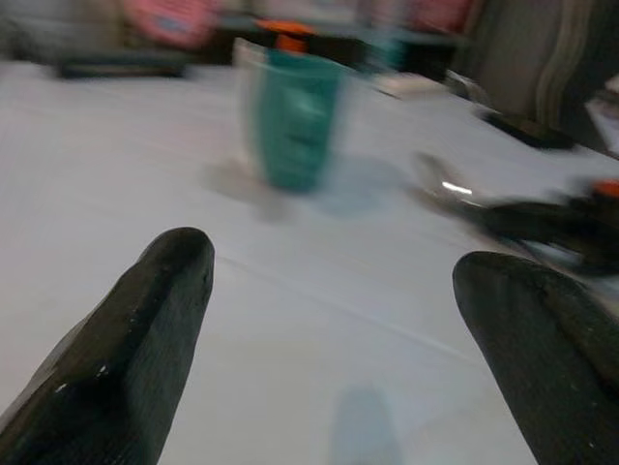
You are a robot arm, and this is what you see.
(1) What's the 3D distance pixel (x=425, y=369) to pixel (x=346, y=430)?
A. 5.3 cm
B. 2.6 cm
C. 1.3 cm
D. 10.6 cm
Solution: A
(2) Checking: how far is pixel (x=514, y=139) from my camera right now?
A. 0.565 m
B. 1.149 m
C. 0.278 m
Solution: A
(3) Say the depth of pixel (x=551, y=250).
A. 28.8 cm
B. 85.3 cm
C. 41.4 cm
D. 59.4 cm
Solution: A
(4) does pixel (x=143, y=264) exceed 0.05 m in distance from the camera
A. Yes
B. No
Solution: A
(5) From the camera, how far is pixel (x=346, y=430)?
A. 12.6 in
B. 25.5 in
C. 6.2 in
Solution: C
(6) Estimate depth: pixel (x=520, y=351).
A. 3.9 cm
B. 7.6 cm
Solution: B
